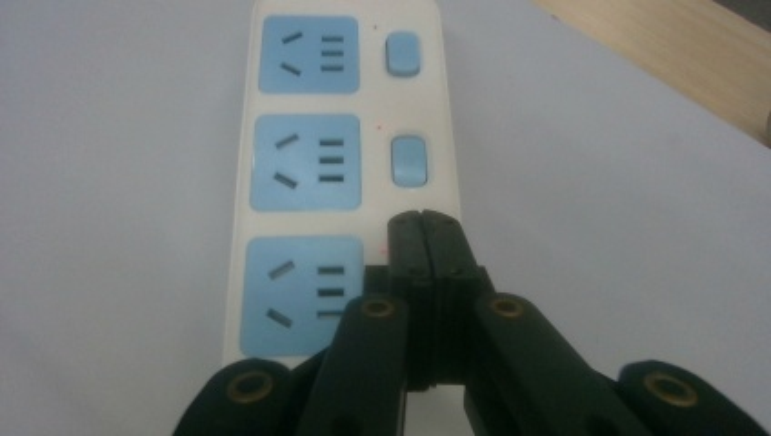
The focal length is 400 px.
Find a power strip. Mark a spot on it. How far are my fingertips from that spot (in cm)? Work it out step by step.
Where the fingertips would meet: at (416, 240), depth ≈ 11.2 cm
Power strip: at (346, 155), depth ≈ 12.9 cm
Forward = object depth - fingertip depth = 12.9 - 11.2 = 1.7 cm
Right of the fingertips ≈ -2.1 cm
Down from the fingertips ≈ -2.7 cm
Straight-line distance = √(forward² + right² + down²) = √(1.7² + (-2.1)² + (-2.7)²) = 3.8 cm
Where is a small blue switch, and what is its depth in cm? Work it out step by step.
Pixel: (408, 146)
Edges: (393, 161), (426, 161)
Size in pixels = 426 - 393 = 33 px
Actual size ≈ 1.1 cm
Distance = focal length × actual size / size in pixels = 400 × 1.1 / 33 = 13.3 cm
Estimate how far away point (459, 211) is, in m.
0.13
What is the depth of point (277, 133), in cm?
13.0
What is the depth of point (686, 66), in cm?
21.8
